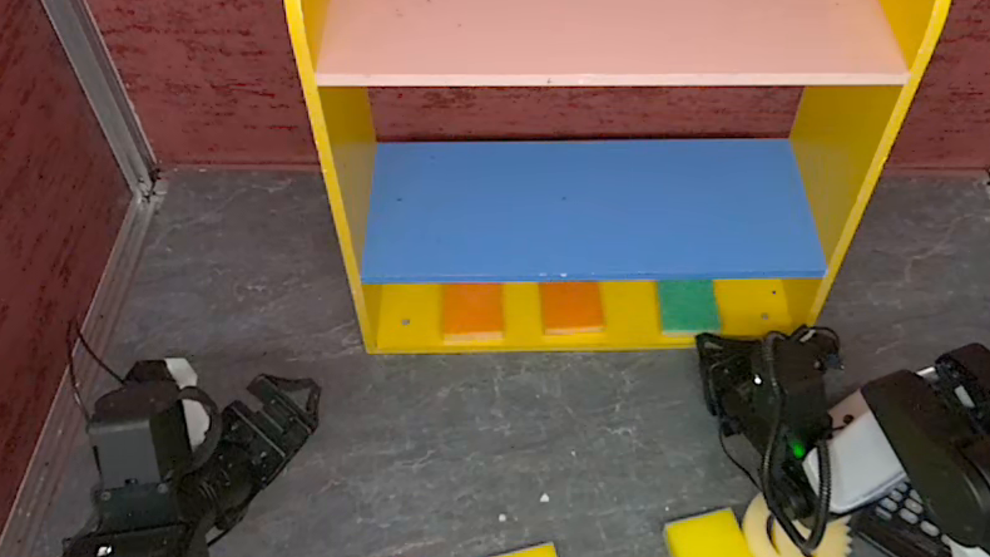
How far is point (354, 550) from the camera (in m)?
0.902
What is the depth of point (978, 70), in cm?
115.1
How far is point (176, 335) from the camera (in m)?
1.061
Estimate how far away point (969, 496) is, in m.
0.563
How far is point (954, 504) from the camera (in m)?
0.580
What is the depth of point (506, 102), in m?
1.174
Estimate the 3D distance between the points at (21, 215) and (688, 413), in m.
0.765
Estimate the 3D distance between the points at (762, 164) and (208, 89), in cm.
70.6
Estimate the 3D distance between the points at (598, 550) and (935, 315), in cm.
51.3
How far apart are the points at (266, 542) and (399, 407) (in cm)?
19.6
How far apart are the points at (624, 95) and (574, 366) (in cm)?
36.1
